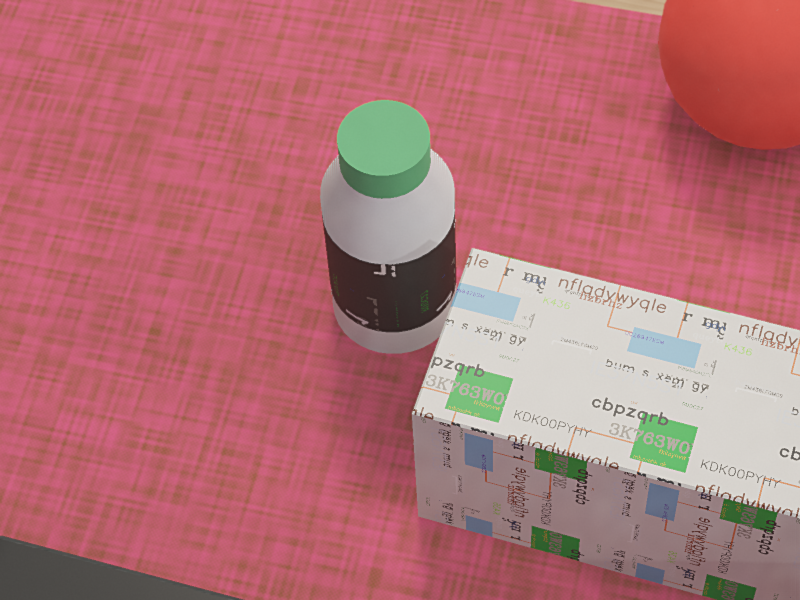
Question: distance from camera to the bottle near <389, 229>?
Answer: roughly 672 millimetres

Question: How far into the scene is the surface at <535, 597>, counting from the camera?
Answer: roughly 685 millimetres

Question: Guess how far the surface at <615, 470> is from the lens.
Answer: roughly 627 millimetres

